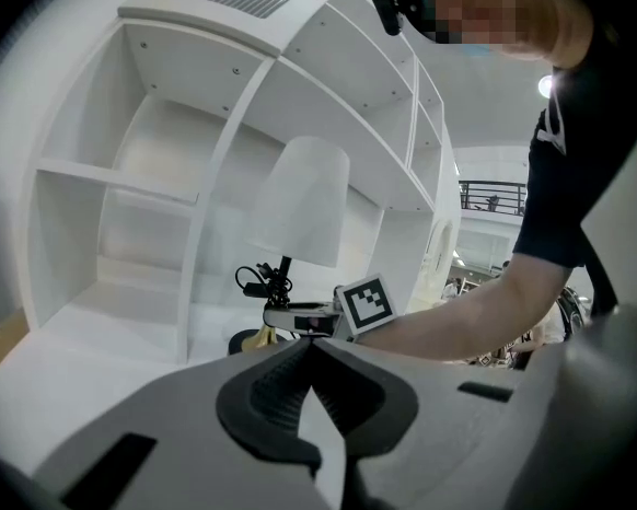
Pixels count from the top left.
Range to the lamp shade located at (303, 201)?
7.6 inches

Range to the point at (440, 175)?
22.6 inches

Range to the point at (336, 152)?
8.3 inches

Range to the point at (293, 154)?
8.0 inches

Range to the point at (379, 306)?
8.0 inches

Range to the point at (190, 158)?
12.0 inches

